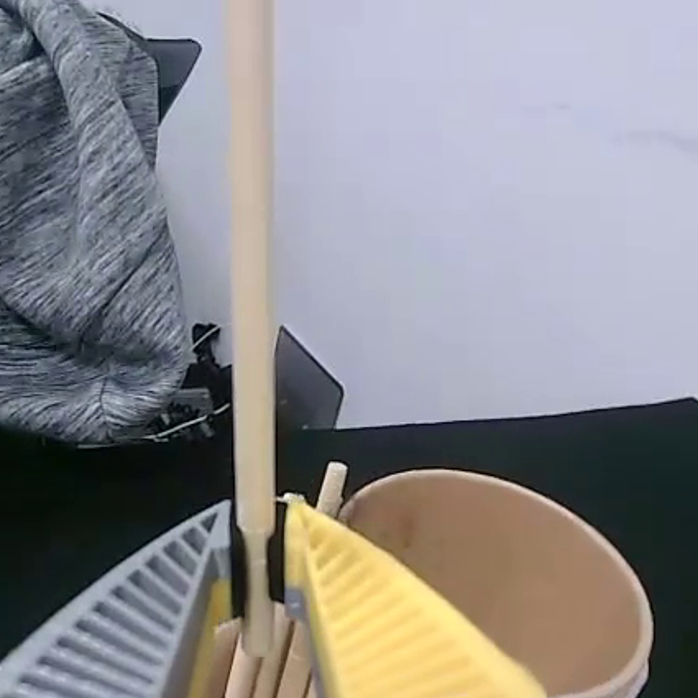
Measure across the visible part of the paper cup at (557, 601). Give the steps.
True size ~ 7.6 cm
Edge pixels: (408, 472), (645, 678)
Size in the image = sqrt((645 - 408)**2 + (678 - 472)**2) = 314 px
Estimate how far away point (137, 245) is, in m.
0.43
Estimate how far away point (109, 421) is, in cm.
43.7
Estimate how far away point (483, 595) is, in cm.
22.6
